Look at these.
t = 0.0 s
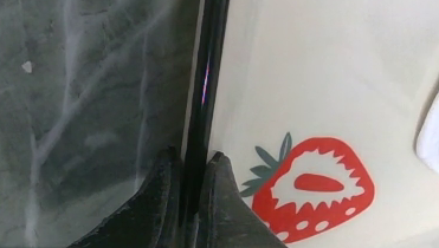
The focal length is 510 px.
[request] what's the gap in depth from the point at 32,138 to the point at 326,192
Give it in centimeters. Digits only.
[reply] 6.1
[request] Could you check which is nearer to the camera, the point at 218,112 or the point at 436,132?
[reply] point at 218,112
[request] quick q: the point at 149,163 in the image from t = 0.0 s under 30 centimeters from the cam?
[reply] yes
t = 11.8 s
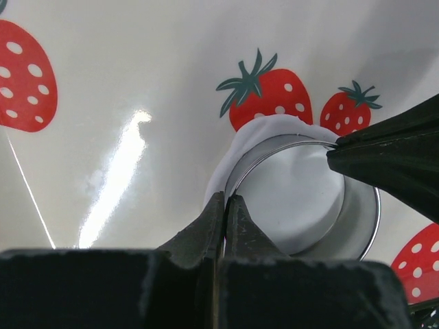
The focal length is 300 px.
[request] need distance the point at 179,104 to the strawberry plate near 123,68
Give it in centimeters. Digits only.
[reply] 3.2
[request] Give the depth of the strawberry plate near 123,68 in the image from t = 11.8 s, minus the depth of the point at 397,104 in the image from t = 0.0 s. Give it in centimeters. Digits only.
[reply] -3.5
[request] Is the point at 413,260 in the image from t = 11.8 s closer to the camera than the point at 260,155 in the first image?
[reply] no
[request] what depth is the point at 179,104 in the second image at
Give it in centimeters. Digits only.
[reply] 15.9
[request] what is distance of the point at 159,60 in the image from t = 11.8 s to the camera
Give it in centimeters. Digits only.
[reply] 15.2
